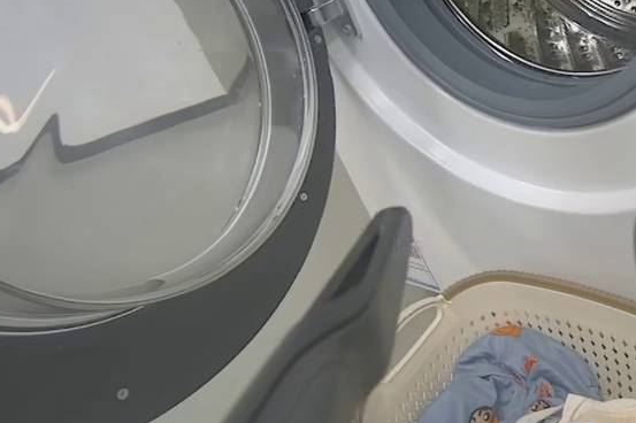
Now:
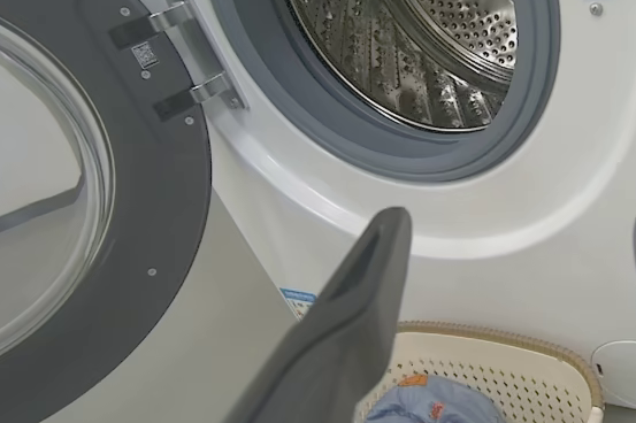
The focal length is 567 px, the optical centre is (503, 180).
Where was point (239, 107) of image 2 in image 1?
[352, 35]
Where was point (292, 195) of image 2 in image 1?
[399, 131]
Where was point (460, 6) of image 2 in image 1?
out of view
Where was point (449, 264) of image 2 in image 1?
[559, 218]
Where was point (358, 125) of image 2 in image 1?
[472, 63]
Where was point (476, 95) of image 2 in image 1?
[587, 39]
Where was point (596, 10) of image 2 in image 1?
out of view
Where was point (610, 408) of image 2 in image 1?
out of view
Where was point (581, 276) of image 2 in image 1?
out of view
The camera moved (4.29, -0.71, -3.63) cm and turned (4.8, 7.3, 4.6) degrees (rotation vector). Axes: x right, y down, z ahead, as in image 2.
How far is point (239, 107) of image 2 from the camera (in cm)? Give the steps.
Match in image 1: (352, 35)
Lens distortion: small
Corrected for the turn = (352, 35) rotated by (-4.8, -7.3, -4.6) degrees = (265, 95)
Disparity in x = 265 - 239 = 26 px
Pixels from centre = 265 - 503 = -238 px
Depth = (focal length × move right - pixels from centre × move ahead) / disparity = (567 × 4.29 - (-238) × (-3.63)) / 26 = (2432.43 - 863.94) / 26 = 1568.49 / 26 = 60.3 cm
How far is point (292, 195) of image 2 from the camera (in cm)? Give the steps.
Match in image 1: (399, 131)
Lens distortion: small
Corrected for the turn = (399, 131) rotated by (-4.8, -7.3, -4.6) degrees = (321, 190)
Disparity in x = 321 - 292 = 29 px
Pixels from centre = 321 - 503 = -182 px
Depth = (focal length × move right - pixels from centre × move ahead) / disparity = (567 × 4.29 - (-182) × (-3.63)) / 29 = (2432.43 - 660.66) / 29 = 1771.77 / 29 = 61.1 cm
